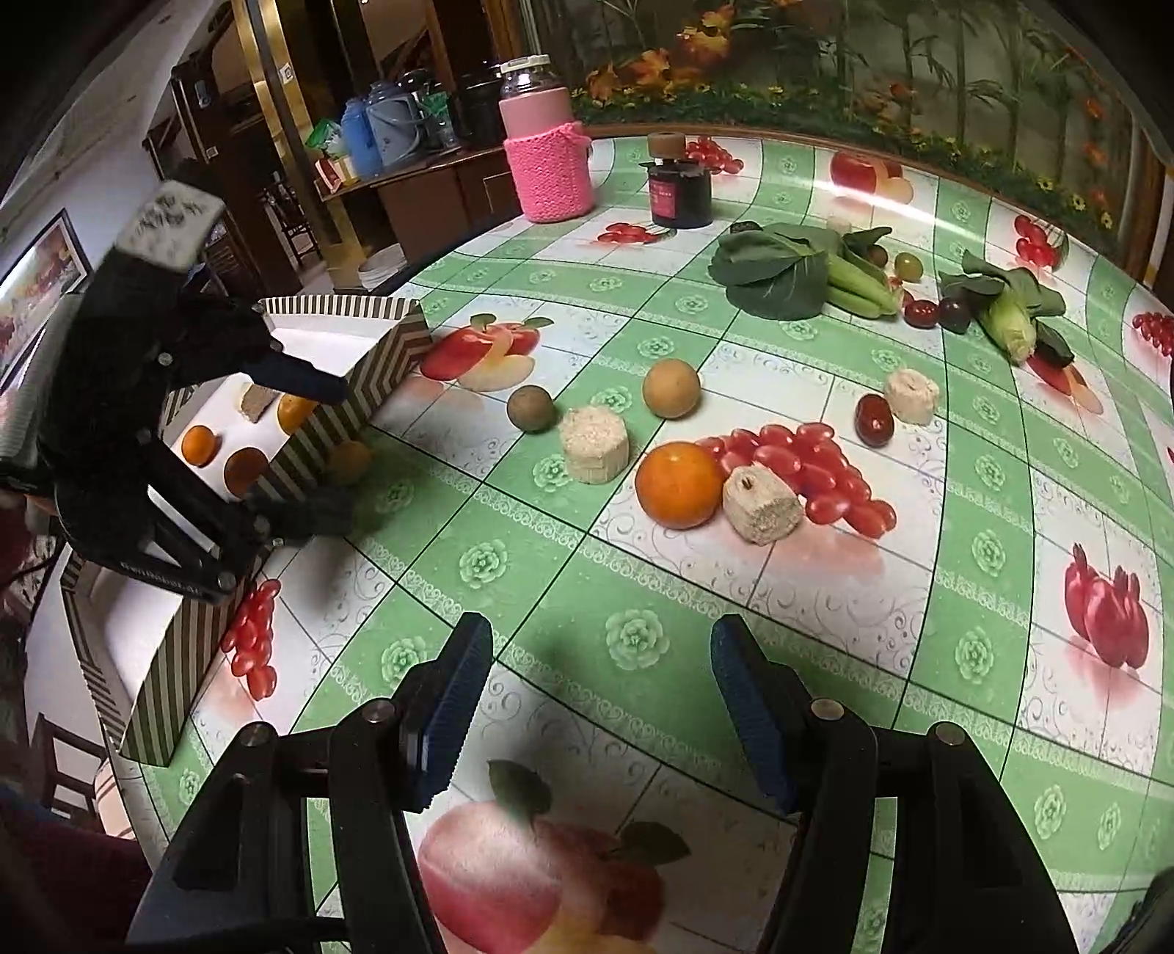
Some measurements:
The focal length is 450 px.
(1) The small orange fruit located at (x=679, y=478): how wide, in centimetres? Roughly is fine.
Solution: 3 centimetres
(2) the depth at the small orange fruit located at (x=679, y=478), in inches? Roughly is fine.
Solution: 6 inches
